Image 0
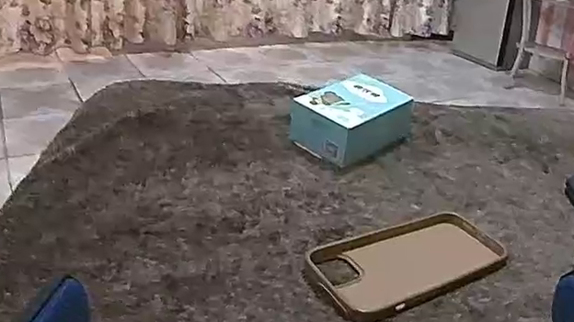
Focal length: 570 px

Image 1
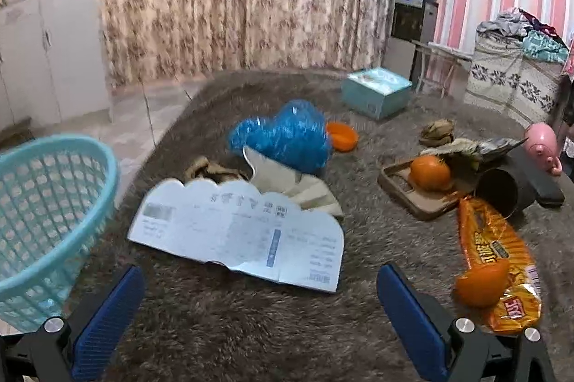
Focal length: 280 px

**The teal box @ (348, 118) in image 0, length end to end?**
about 5.0 in

